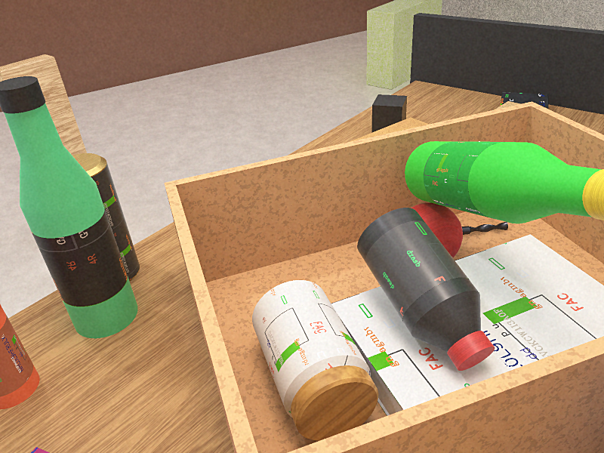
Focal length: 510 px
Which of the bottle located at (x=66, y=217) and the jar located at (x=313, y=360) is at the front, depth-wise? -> the jar
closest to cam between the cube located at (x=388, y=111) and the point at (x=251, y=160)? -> the cube located at (x=388, y=111)
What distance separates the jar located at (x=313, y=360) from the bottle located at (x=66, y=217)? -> 223 millimetres
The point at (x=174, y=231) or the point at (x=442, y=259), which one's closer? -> the point at (x=442, y=259)
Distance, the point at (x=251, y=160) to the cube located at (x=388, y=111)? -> 1874 millimetres
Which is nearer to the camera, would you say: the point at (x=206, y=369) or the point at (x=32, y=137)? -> the point at (x=32, y=137)
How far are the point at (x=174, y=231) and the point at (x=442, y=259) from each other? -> 348 millimetres
